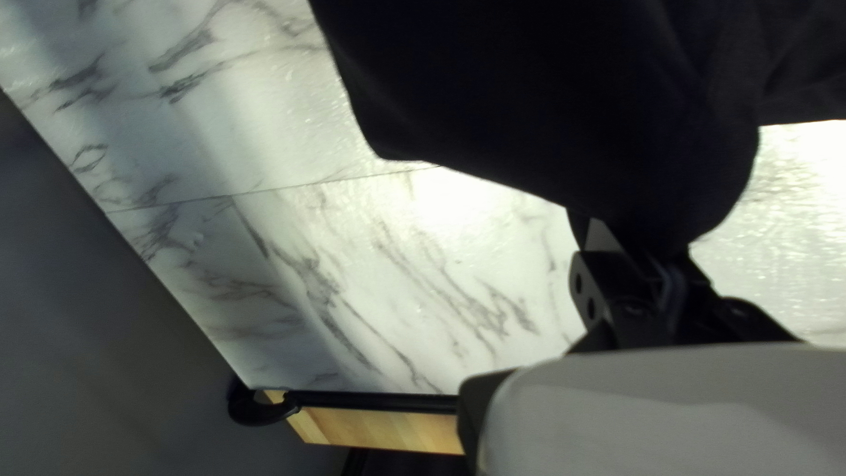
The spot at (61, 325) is 93 mm above the table.
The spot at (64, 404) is 144 mm above the table.
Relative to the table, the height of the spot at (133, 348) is 61 mm.
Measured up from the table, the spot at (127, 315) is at 41 mm.
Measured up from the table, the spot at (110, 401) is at 116 mm.
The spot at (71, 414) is 147 mm above the table.
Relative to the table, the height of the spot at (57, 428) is 162 mm.
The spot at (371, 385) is 0 mm above the table.
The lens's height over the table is 311 mm.
